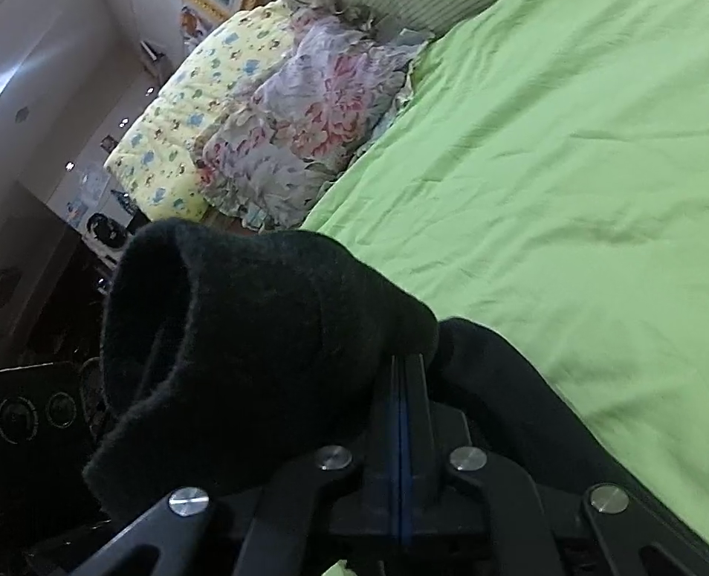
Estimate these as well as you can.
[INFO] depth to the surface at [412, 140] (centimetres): 53.1
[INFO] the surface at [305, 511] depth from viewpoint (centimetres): 7.3
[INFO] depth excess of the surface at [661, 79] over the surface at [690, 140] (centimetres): 3.1
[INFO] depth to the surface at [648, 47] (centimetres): 22.7
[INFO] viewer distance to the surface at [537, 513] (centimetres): 6.7
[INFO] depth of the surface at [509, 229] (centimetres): 29.3
